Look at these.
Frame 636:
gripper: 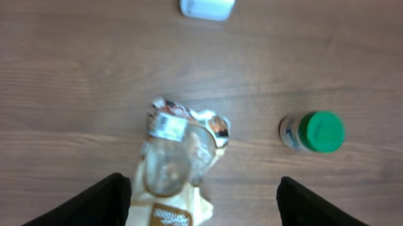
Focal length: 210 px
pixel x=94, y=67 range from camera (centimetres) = 35.1
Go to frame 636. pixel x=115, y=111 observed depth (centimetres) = 35.0
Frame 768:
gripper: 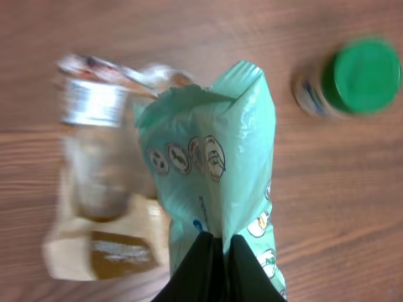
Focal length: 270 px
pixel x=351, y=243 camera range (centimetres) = 33.4
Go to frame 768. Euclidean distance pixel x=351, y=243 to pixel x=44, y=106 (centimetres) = 38.8
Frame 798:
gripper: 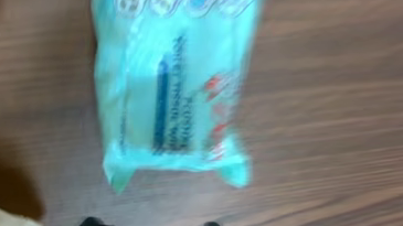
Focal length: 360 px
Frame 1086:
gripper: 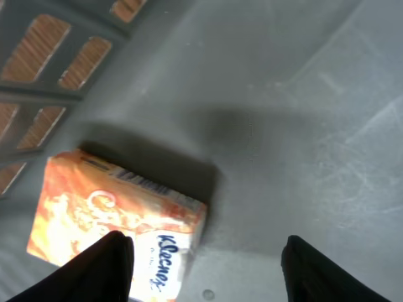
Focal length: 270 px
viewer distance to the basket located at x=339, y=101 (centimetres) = 11.8
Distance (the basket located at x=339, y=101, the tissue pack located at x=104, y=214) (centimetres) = 11.4
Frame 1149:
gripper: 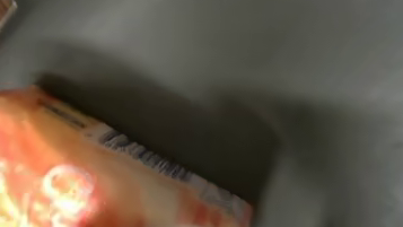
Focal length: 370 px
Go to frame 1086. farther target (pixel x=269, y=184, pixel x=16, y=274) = pixel x=16, y=274
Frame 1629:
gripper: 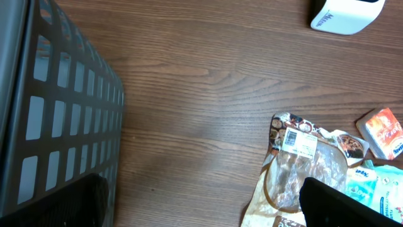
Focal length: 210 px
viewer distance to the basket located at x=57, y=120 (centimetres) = 13.9
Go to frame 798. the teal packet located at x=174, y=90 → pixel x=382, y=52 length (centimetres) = 12.4
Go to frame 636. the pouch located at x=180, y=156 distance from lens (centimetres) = 32.2
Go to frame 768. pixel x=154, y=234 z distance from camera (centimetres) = 24.7
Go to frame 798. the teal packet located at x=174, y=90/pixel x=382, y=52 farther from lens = pixel x=382, y=52
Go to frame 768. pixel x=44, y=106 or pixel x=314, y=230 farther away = pixel x=314, y=230
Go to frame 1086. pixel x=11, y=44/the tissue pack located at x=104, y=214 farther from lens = tissue pack located at x=104, y=214
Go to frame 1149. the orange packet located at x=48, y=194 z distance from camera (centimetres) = 8.7
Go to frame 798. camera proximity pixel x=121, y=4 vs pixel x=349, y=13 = pixel x=121, y=4
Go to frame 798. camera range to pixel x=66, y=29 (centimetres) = 17.5
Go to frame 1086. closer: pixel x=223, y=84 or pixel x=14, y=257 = pixel x=223, y=84
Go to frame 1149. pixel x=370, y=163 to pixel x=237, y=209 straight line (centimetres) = 3.7
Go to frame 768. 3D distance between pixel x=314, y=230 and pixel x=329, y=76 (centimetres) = 19.2
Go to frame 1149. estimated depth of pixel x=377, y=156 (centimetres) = 9.6
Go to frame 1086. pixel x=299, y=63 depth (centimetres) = 11.8
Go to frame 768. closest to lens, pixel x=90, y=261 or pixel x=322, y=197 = pixel x=90, y=261
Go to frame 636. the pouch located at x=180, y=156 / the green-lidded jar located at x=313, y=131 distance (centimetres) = 21.0
